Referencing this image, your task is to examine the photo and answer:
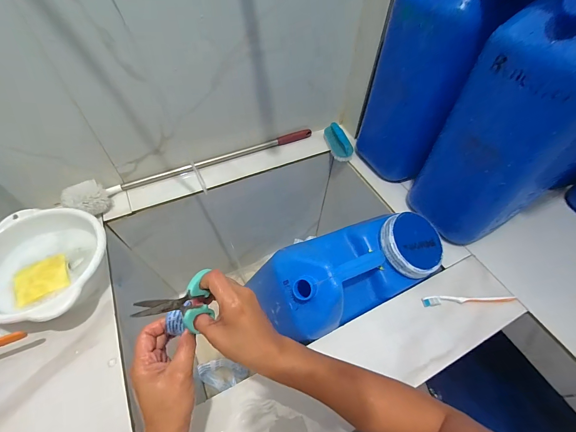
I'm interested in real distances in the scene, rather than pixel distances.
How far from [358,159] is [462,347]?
17.96 inches

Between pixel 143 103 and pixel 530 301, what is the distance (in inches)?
45.54

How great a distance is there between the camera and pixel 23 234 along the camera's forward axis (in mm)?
507

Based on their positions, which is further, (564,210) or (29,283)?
(564,210)

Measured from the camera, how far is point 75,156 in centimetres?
57.5

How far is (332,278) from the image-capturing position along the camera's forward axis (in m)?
0.458

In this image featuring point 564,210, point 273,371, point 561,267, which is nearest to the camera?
point 273,371

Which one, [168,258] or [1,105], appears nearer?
[1,105]

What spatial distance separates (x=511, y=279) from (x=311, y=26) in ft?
2.994

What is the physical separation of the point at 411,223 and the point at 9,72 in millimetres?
716

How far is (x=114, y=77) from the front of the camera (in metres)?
0.505

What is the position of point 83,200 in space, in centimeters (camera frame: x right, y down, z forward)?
(-40.6, -3.1, 57.1)

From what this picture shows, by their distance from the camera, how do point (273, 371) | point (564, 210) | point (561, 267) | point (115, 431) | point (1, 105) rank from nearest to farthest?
1. point (273, 371)
2. point (115, 431)
3. point (1, 105)
4. point (564, 210)
5. point (561, 267)

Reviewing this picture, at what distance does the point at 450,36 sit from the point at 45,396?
2.690 ft

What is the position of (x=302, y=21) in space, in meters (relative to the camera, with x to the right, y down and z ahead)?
(0.029, -0.388, 0.573)

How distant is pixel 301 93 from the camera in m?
0.679

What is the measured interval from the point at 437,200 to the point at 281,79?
1.382ft

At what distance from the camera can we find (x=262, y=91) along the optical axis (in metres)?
0.647

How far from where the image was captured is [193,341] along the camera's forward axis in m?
0.319

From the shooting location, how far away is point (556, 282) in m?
0.786

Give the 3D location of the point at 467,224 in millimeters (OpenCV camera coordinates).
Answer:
(346, 16, 552)

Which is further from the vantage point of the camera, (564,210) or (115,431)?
(564,210)

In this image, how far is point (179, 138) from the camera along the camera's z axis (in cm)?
62.7
